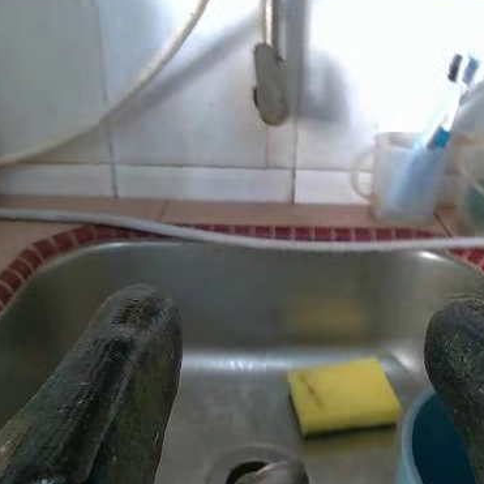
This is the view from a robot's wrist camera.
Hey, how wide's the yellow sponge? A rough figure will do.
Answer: 10 cm
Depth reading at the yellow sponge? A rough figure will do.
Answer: 49 cm
